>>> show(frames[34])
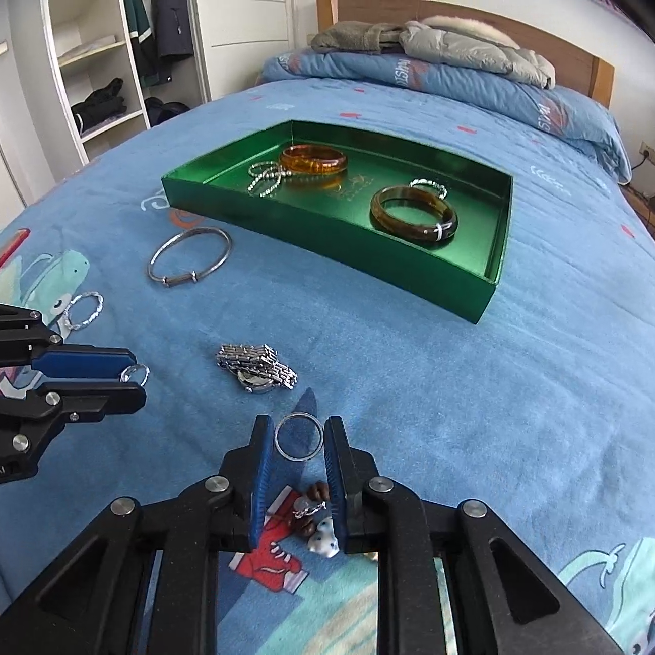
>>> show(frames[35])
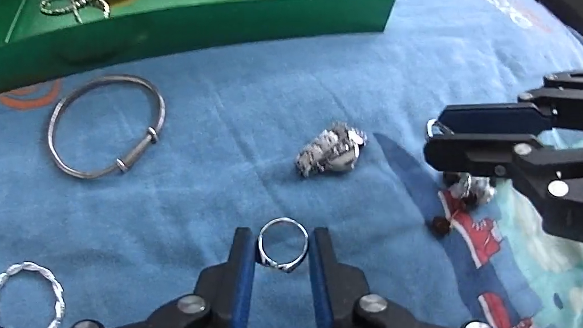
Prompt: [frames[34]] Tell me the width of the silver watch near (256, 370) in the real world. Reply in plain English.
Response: The physical width of the silver watch near (256, 370) comes out to 23 mm.

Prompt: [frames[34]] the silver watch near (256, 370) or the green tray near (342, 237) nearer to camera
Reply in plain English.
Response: In the comparison between the silver watch near (256, 370) and the green tray near (342, 237), the closer to the camera is the silver watch.

